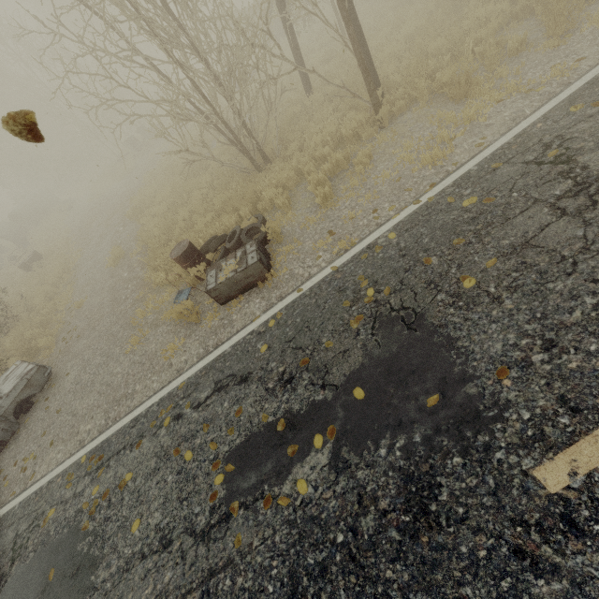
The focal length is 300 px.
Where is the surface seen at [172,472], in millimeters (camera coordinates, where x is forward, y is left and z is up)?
(4156, 1760, -2396)

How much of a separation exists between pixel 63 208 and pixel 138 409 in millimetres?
29008

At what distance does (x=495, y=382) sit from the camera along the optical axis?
2869mm

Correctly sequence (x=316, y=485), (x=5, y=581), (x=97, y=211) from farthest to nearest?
(x=97, y=211)
(x=5, y=581)
(x=316, y=485)

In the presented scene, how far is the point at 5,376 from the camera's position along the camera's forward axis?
8141 mm

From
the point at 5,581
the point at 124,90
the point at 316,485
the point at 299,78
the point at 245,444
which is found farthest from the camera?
the point at 124,90

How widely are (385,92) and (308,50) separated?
25.8 ft

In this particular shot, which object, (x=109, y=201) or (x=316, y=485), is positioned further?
(x=109, y=201)

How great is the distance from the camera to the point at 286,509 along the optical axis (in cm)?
313

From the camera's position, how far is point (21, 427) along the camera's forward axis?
750 cm

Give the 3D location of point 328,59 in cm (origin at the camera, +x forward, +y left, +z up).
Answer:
(1238, -118, 993)

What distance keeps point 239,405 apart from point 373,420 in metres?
1.98

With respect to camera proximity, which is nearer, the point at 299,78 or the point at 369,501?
the point at 369,501

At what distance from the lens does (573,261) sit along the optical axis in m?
3.15

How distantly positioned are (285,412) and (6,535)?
570cm

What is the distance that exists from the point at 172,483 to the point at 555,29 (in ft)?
34.0

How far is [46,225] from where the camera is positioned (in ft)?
81.5

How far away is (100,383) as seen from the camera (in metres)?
6.87

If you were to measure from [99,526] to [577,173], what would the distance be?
26.0 ft

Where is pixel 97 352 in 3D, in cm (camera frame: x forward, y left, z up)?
(783, 527, -138)

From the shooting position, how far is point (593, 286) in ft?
9.60

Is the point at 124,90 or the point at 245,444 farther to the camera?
the point at 124,90

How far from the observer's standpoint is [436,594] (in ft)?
7.43
